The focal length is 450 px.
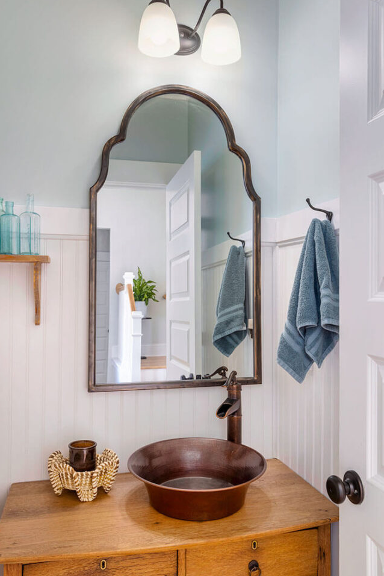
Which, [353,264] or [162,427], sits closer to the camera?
[353,264]

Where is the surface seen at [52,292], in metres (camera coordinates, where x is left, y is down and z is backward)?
(0.48, 0.02, -1.56)

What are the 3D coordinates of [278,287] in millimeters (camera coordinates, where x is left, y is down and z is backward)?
(-329, -4, -1728)

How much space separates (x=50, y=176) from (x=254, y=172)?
2.49ft

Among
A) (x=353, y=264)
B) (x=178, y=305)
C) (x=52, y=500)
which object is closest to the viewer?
(x=353, y=264)

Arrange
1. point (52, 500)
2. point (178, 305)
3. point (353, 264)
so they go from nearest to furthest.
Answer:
point (353, 264), point (52, 500), point (178, 305)

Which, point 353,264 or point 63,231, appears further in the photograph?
point 63,231

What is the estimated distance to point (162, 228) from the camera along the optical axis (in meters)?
1.60

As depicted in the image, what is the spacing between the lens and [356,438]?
3.15 ft

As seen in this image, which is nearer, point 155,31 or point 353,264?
point 353,264

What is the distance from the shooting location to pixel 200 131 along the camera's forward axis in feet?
5.44

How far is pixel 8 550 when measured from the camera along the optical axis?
109cm

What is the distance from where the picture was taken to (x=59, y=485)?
1377 millimetres

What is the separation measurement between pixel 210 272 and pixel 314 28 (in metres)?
0.88

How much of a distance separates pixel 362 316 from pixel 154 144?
1005 mm

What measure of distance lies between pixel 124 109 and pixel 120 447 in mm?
1203

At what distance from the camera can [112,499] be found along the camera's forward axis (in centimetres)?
137

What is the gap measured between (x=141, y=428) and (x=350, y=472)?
848 millimetres

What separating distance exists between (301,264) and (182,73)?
2.79ft

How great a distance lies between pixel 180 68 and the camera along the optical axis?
1659mm

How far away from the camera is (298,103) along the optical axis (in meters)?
1.60

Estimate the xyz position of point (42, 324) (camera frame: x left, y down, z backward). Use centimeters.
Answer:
(51, 12, -154)

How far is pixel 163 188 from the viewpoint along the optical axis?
161 centimetres
